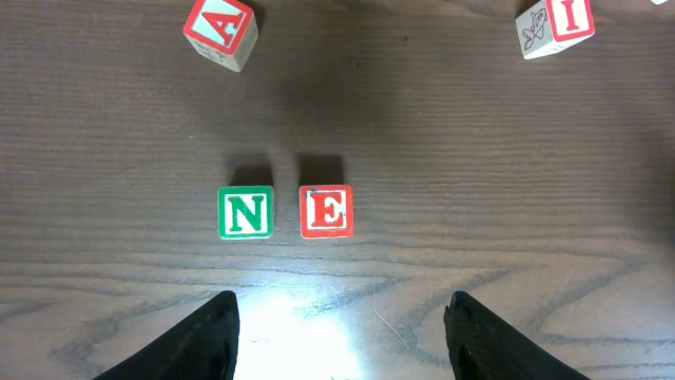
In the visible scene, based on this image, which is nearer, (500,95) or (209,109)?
(209,109)

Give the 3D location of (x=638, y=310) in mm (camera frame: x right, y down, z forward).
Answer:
(229, 93, 261)

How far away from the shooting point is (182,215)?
21.5 cm

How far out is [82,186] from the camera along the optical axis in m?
0.207

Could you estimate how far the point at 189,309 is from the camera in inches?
8.55

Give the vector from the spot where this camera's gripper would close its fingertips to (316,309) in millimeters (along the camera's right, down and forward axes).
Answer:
(-15, 46, 133)

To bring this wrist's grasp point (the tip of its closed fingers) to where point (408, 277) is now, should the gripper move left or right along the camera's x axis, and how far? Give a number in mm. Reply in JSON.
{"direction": "right", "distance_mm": 48}

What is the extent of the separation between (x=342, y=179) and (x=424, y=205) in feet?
0.196

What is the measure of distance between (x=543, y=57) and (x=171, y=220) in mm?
279

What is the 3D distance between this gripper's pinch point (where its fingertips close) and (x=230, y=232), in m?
0.112

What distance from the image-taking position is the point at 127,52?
208mm

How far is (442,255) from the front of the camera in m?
0.239

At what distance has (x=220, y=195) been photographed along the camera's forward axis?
18.8cm

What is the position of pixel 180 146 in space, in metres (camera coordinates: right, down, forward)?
(-0.100, -0.028, 0.214)

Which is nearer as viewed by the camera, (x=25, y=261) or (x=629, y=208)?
(x=25, y=261)

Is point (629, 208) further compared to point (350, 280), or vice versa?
point (629, 208)

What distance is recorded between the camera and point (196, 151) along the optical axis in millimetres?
215

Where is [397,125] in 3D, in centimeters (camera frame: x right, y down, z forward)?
(3.8, -4.4, 23.2)

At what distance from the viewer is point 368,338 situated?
233 mm

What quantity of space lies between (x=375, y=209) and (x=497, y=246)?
93 millimetres

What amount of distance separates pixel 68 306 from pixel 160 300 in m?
0.054

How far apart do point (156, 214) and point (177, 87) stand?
8.1 centimetres

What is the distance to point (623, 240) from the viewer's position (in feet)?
0.844

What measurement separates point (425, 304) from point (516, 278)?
7.0 centimetres

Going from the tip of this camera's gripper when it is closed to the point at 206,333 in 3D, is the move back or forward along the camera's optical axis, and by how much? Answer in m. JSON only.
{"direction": "back", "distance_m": 0.019}
